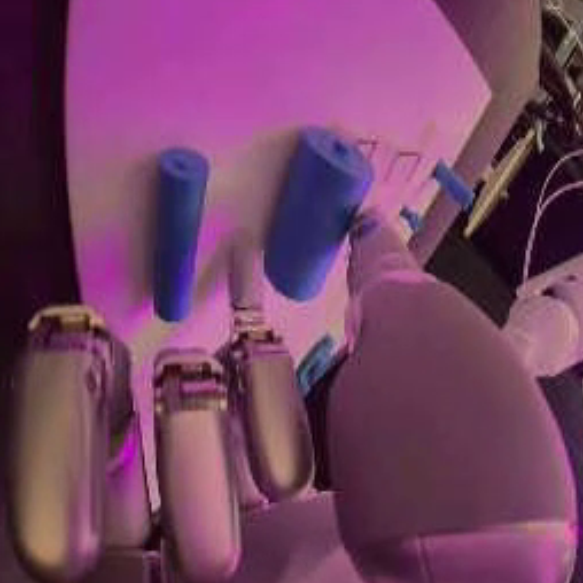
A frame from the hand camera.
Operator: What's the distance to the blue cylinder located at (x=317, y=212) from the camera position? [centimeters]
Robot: Roughly 12.2 cm
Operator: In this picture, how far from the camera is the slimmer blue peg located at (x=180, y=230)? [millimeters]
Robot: Roughly 82 mm
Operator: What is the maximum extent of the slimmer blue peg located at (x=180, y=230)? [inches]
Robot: Roughly 1.9 in
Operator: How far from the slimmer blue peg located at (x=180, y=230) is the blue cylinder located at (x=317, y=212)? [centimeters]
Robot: Roughly 5.8 cm
